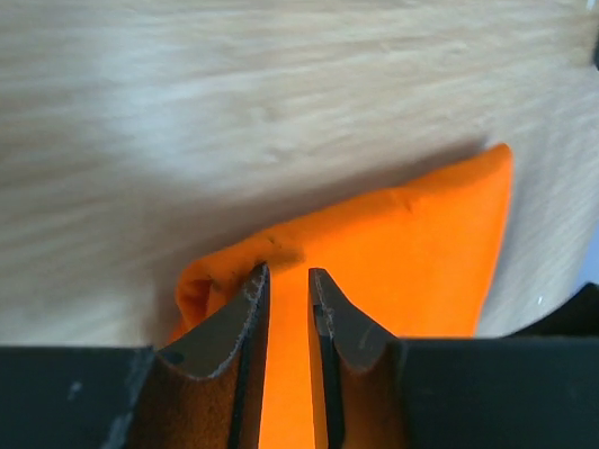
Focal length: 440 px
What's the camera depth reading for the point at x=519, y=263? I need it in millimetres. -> about 432 mm
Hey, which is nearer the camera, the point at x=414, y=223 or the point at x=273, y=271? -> the point at x=273, y=271
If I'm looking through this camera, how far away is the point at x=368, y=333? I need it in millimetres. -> about 87 mm
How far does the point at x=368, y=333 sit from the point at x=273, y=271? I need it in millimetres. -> about 71 mm
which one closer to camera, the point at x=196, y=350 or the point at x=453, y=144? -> the point at x=196, y=350
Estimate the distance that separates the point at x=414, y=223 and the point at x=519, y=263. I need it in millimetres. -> about 281 mm
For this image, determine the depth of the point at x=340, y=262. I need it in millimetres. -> about 180 mm
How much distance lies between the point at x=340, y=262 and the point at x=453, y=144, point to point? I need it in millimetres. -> about 118 mm
